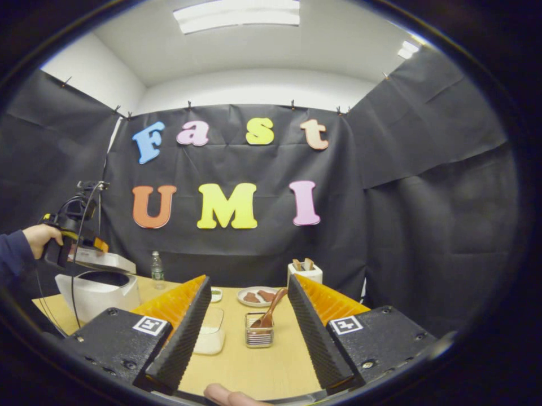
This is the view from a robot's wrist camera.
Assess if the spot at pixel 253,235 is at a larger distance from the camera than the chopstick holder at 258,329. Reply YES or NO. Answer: YES
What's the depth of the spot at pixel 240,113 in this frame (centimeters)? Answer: 119.7cm
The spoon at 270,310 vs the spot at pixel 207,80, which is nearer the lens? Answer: The spoon at 270,310
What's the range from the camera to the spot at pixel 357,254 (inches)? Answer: 41.7in
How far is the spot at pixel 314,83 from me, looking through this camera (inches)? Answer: 61.5in
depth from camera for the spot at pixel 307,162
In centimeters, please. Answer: 118.8cm
